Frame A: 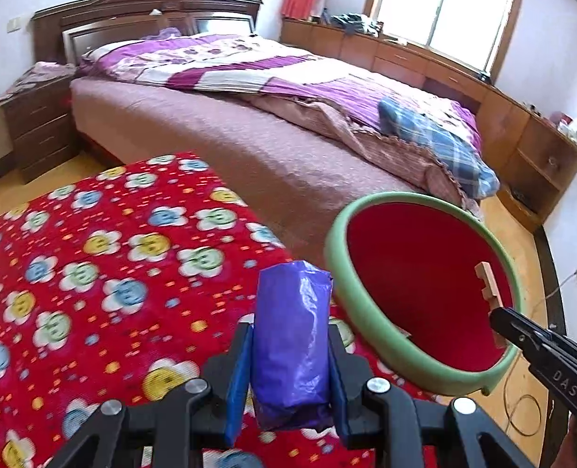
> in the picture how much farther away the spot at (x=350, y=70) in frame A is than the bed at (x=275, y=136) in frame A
around 89 centimeters
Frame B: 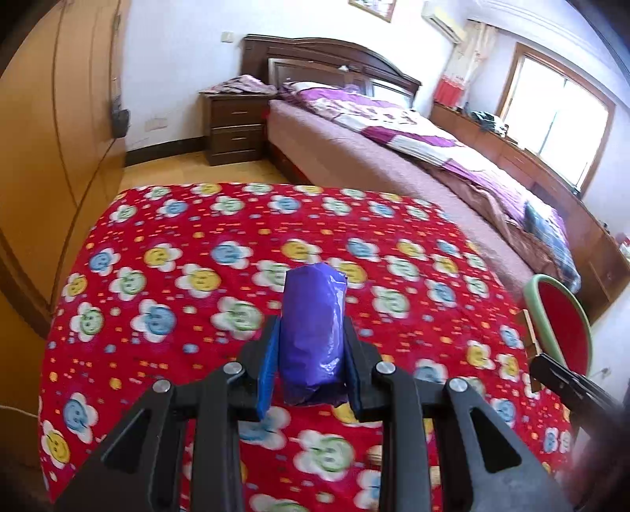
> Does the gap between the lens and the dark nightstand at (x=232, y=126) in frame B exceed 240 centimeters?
no
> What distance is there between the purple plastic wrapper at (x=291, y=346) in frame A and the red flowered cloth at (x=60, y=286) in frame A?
around 23 centimeters
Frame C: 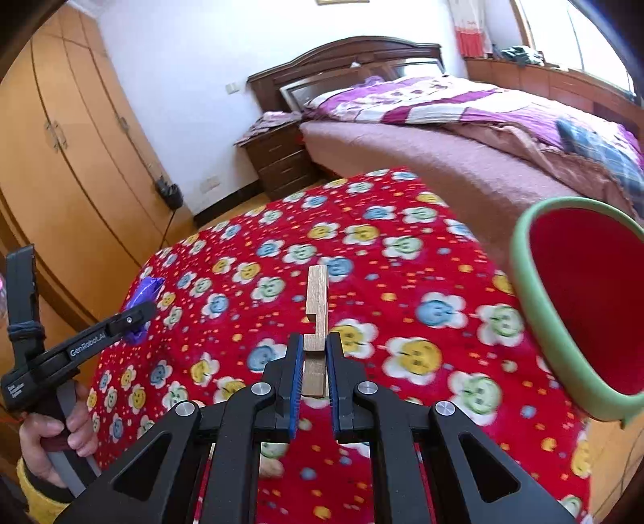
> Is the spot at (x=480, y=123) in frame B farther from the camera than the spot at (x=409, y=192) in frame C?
yes
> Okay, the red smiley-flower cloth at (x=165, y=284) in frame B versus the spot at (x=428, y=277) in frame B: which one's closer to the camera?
the red smiley-flower cloth at (x=165, y=284) in frame B
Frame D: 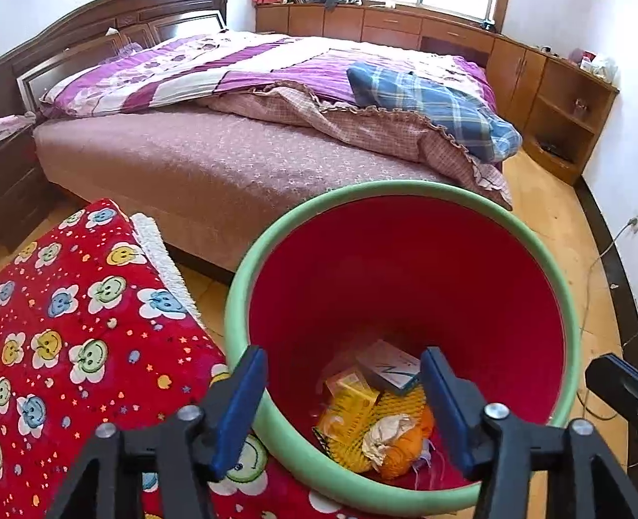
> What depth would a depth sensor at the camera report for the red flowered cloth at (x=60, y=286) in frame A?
around 19 centimeters
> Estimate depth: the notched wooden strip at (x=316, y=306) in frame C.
around 13 centimeters
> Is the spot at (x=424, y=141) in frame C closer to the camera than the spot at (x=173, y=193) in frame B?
no
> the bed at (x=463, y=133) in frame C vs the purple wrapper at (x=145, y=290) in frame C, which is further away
the bed
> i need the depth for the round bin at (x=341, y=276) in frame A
around 22 centimeters
